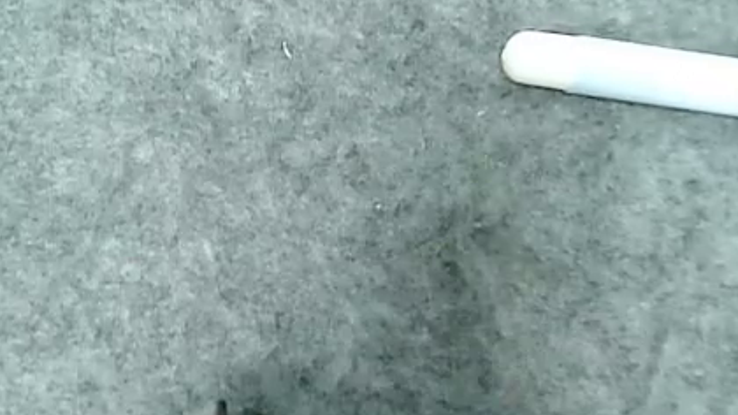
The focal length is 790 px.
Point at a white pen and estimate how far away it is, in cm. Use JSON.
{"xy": [673, 74], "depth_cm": 17.2}
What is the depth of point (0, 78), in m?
0.169
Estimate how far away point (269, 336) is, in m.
0.158
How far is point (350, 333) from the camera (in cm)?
15.9
